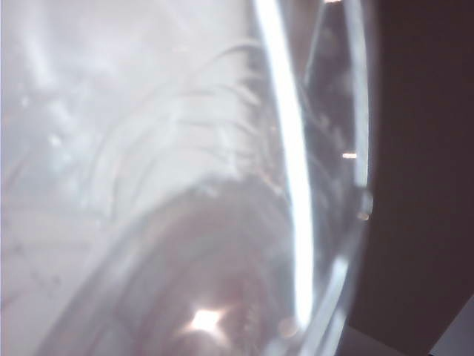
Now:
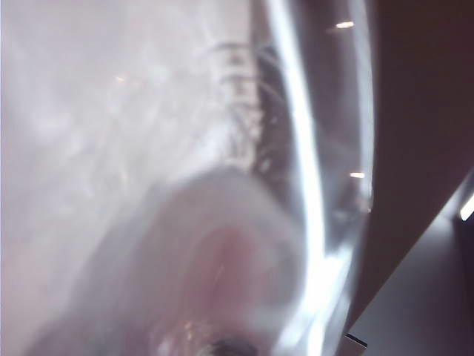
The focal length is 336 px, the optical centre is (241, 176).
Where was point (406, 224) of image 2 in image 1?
out of view
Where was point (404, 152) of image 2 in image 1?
out of view
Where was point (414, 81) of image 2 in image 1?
out of view
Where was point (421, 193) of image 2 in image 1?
out of view
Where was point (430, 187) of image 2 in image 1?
out of view
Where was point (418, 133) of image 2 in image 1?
out of view
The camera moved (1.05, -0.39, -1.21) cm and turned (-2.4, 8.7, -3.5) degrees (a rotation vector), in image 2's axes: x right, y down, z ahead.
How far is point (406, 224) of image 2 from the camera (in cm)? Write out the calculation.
Same point in image 1: out of view, so can't triangulate
Depth by eye ≈ 53.0 cm
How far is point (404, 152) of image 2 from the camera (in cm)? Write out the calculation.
Same point in image 1: out of view, so can't triangulate
Depth by eye ≈ 48.8 cm
